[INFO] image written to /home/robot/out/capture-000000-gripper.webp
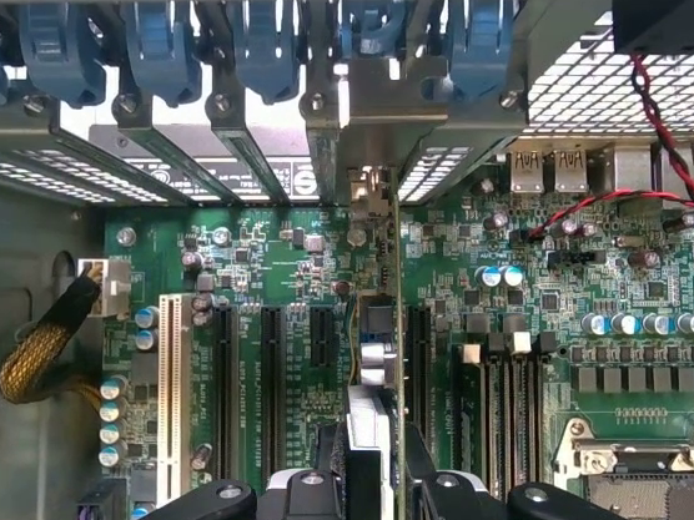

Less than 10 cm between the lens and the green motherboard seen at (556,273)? no
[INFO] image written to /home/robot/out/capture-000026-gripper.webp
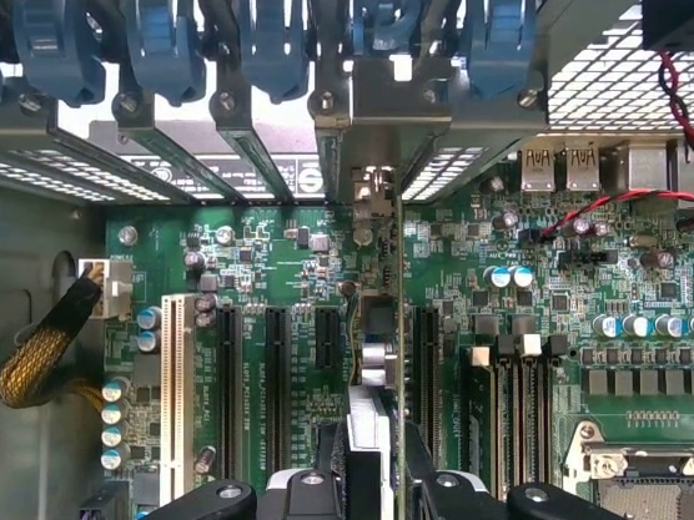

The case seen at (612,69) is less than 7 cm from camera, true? no
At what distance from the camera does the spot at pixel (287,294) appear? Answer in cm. approximately 20.8 cm
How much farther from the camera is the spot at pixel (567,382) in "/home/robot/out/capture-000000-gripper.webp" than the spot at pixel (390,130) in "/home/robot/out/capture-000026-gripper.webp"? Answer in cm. 10.9 cm
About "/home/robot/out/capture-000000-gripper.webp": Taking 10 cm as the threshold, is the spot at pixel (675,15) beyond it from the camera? no
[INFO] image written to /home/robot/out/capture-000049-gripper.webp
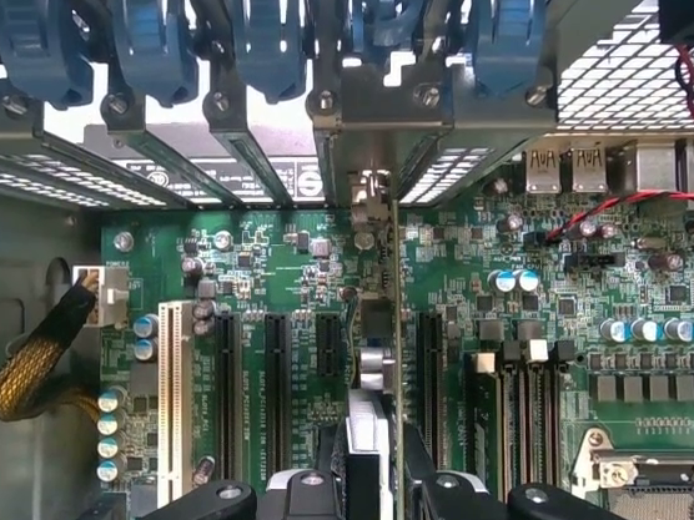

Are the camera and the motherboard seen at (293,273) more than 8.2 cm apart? yes
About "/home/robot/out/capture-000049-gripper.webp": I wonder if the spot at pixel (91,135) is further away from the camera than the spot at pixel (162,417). no
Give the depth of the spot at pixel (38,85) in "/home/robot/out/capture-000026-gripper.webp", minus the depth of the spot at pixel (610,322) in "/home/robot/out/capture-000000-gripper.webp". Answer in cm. -12.4 cm
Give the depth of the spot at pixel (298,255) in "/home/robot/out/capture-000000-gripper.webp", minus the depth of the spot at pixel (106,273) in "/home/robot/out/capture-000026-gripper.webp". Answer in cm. 3.0 cm
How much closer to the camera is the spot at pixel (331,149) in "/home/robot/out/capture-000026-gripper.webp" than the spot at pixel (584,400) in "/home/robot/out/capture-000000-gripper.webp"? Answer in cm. 9.5 cm
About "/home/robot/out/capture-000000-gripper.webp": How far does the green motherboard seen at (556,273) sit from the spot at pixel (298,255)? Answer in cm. approximately 11.2 cm
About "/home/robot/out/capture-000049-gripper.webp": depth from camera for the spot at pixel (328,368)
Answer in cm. approximately 19.9 cm
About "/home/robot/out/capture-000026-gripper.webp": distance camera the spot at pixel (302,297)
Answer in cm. approximately 20.8 cm
